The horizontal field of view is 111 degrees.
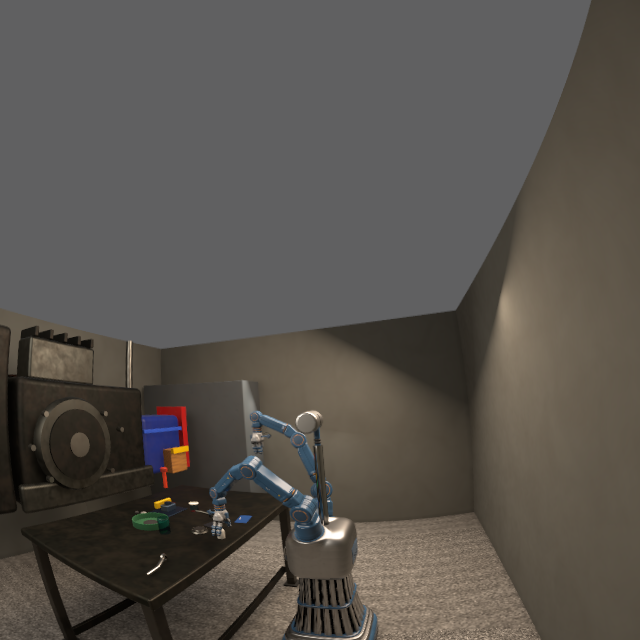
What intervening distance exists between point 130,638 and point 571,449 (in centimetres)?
276.8

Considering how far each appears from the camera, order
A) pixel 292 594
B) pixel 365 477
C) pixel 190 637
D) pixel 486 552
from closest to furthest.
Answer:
pixel 190 637, pixel 292 594, pixel 486 552, pixel 365 477

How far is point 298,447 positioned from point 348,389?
2111mm

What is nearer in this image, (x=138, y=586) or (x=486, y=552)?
(x=138, y=586)

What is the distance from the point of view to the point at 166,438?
3267 mm

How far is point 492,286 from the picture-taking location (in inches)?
85.39

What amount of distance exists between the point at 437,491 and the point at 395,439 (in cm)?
84.5

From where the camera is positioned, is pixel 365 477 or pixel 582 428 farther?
pixel 365 477

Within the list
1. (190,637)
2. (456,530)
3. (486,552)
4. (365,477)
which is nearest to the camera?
(190,637)

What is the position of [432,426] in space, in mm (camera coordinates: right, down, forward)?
(1315, 1245, 3559)

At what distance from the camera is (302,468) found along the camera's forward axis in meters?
3.830

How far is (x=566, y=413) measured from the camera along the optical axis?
115.3cm

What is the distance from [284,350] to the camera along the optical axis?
421.8 centimetres

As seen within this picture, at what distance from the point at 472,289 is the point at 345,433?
2.218 meters

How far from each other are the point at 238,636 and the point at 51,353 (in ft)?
8.179

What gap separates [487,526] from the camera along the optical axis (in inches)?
98.84

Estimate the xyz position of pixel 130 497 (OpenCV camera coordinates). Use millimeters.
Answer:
(-2536, 2375, 3452)

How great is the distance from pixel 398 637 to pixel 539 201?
8.349 ft

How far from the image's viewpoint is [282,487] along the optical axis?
1.423m

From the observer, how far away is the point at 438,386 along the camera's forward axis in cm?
364.2

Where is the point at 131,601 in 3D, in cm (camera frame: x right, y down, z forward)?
(-132.0, 197.1, 142.7)

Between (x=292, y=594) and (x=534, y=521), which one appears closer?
(x=534, y=521)

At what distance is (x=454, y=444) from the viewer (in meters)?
3.444
